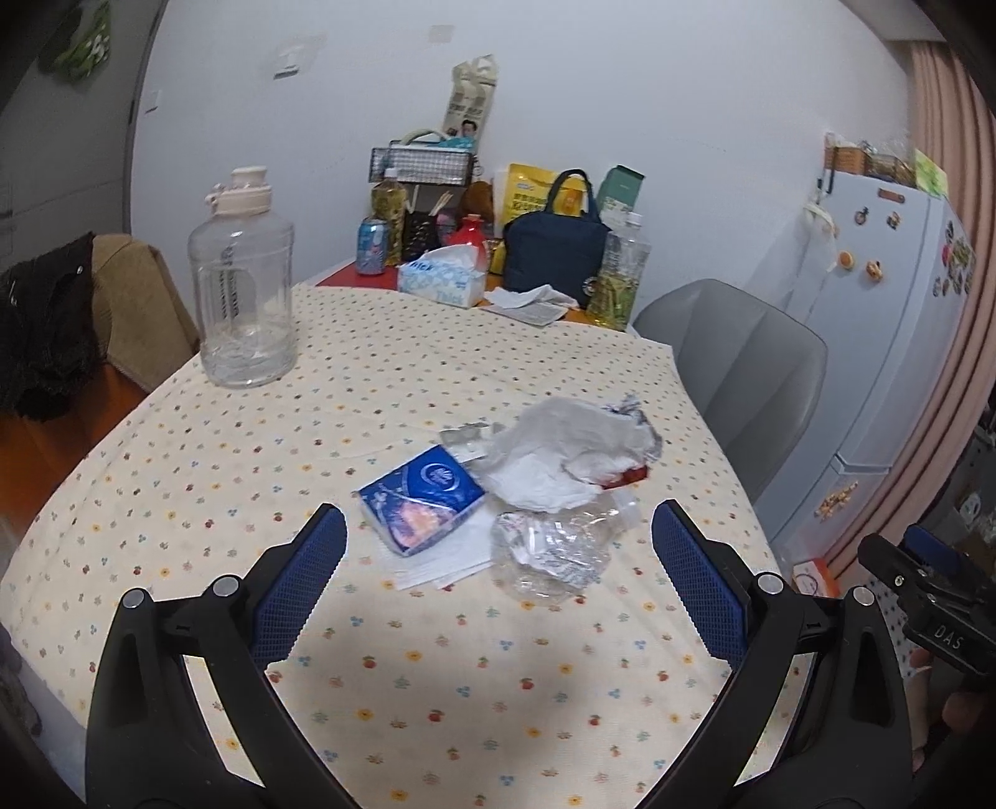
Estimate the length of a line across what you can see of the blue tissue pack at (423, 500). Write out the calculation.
Real size: about 5.7 cm
Edge pixels: (402, 465), (445, 536)
Apparent size = sqrt((445 - 402)^2 + (536 - 465)^2) = 83 px
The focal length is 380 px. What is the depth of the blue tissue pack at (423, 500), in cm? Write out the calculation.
Distance from the camera = focal length * real size / apparent size = 380 * 5.7 / 83 = 26.1 cm
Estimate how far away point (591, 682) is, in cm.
17.5
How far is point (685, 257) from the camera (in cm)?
103.0
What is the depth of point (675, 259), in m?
1.04
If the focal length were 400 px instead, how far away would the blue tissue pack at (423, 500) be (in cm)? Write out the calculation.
Distance from the camera = focal length * real size / apparent size = 400 * 5.7 / 83 = 27.5 cm
